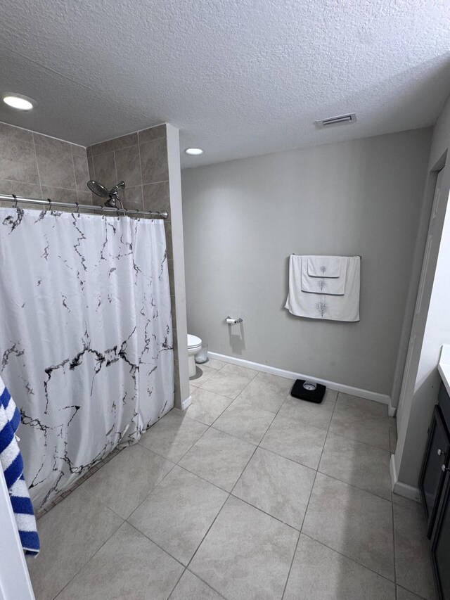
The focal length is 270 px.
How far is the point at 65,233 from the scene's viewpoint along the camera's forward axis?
1377mm

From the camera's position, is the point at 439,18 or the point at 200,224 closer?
the point at 439,18

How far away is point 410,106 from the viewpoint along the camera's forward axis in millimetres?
1559

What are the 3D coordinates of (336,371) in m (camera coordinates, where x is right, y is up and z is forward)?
(1.05, -0.67, 2.52)

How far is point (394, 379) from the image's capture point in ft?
7.38

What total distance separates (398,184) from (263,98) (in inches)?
47.9

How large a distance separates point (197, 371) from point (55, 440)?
163 centimetres

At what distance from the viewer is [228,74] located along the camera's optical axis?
126 cm

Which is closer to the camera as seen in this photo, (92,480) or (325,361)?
(92,480)

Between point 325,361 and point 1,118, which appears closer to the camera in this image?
point 1,118

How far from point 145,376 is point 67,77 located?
1773 mm

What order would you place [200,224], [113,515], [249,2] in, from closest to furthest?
1. [249,2]
2. [113,515]
3. [200,224]

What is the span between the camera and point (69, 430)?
60.4 inches

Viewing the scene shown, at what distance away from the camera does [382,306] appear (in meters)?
2.20

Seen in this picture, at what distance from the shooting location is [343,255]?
228 cm

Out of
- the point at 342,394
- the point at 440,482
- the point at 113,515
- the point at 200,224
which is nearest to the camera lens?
the point at 440,482

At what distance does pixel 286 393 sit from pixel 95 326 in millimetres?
1798

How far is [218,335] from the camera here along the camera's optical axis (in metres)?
3.16

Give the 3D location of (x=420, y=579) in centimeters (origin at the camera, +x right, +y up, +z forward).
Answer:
(85, -121, 116)

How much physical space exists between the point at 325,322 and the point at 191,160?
199 centimetres

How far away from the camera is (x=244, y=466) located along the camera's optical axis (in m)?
1.75

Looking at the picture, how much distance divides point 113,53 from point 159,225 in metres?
0.92

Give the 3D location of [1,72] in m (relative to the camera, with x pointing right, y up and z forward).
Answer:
(-1.02, 1.04, 1.23)
